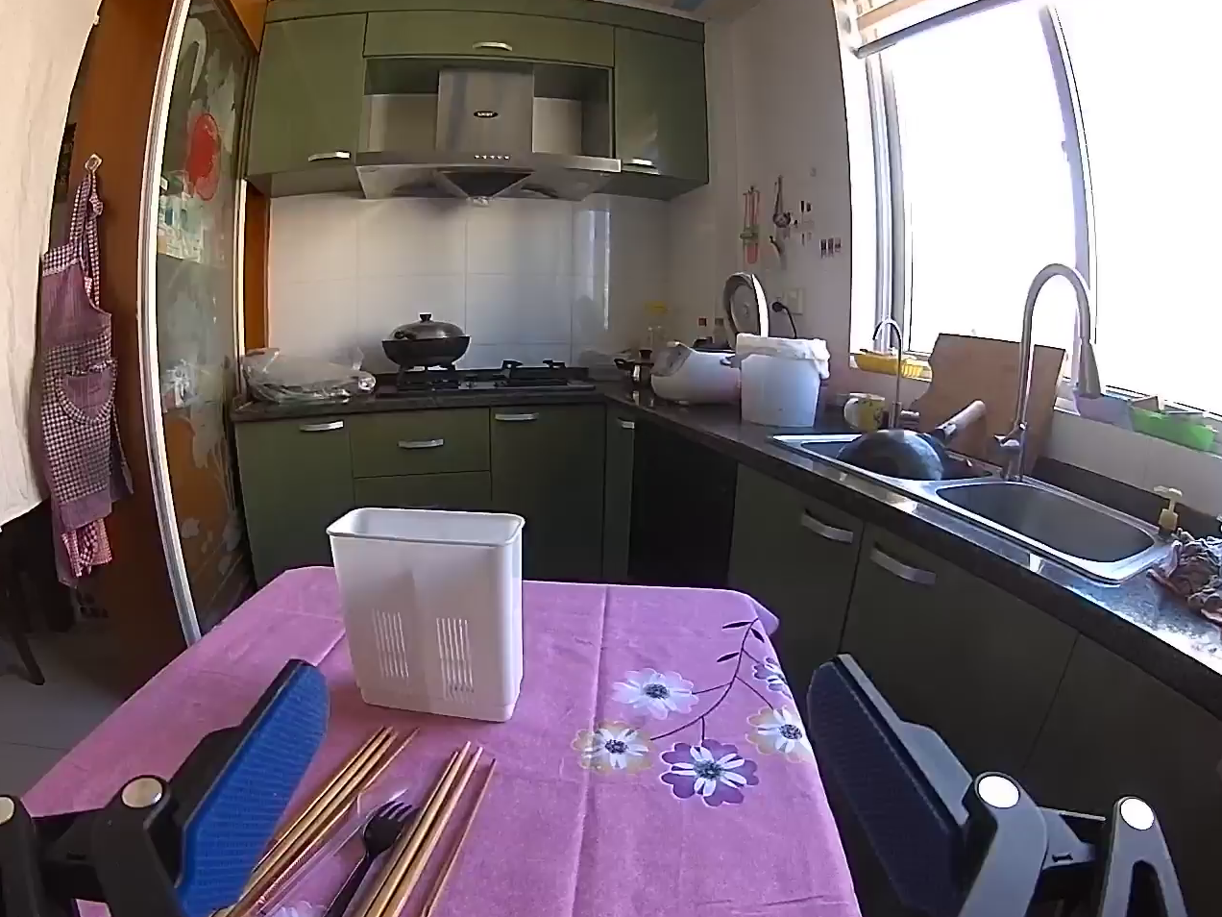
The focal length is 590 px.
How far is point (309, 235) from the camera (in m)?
2.086
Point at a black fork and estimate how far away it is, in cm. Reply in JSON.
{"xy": [350, 890], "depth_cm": 27.6}
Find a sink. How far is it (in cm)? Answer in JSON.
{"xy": [1045, 514], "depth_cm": 79.8}
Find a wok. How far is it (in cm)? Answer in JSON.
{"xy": [427, 340], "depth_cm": 196.3}
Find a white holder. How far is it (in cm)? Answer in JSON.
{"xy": [427, 611], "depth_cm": 42.2}
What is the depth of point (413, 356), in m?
1.995
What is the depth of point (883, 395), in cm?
139.0
